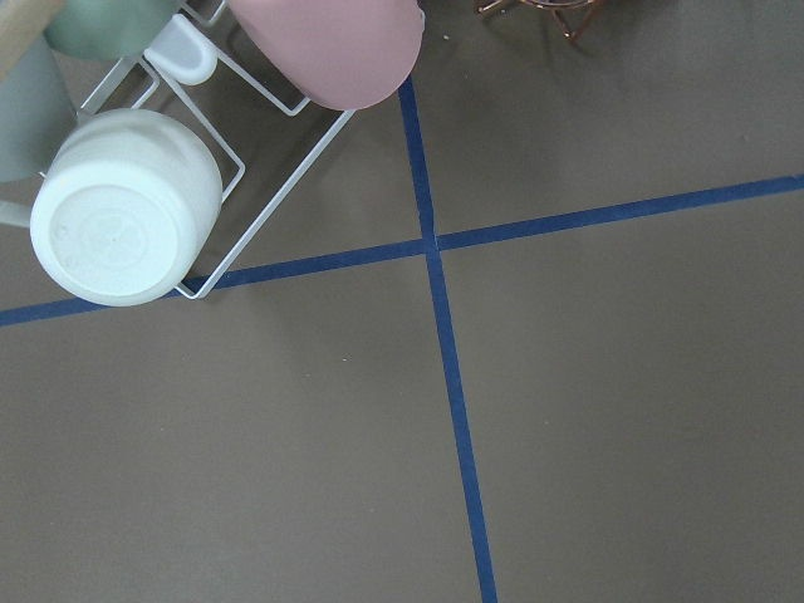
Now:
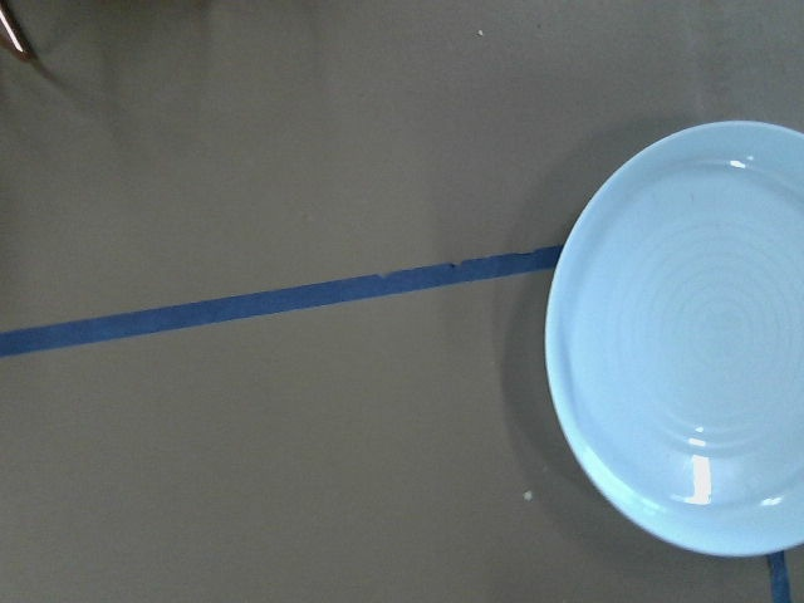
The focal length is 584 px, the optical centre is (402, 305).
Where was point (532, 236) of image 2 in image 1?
out of view
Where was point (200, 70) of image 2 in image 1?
[677, 39]
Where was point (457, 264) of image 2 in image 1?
out of view
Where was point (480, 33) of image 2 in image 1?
out of view
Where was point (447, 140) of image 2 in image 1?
out of view
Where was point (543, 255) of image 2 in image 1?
out of view
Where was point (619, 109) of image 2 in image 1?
out of view
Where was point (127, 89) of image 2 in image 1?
[627, 53]
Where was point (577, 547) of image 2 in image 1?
out of view
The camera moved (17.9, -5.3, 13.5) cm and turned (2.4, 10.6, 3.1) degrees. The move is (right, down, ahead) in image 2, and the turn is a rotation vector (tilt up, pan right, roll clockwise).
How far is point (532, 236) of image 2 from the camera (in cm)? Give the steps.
Match in image 1: out of view, so can't triangulate
Depth by eye ≈ 27.4 cm
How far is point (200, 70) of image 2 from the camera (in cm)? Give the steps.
Match in image 1: (677, 39)
Lens distortion: small
Without the rotation = (677, 39) rotated by (-2.4, -10.6, -3.1) degrees = (538, 73)
Shift in x = 538 - 200 = 338 px
Pixels from centre = 538 - 402 = 136 px
Depth = (focal length * move right - pixels from centre * move ahead) / shift = (584 * 17.9 - 136 * 13.5) / 338 = (10453.6 - 1836) / 338 = 8617.6 / 338 = 25.5 cm
